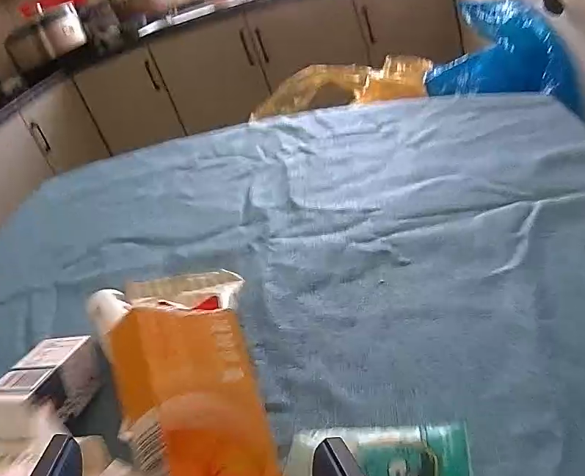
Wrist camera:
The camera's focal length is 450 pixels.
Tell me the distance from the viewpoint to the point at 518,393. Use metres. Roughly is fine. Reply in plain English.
It's about 0.19 m away.

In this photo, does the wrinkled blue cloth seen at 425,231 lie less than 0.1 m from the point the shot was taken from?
no

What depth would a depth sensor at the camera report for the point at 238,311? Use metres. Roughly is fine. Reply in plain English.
The point at 238,311 sits about 0.28 m away.

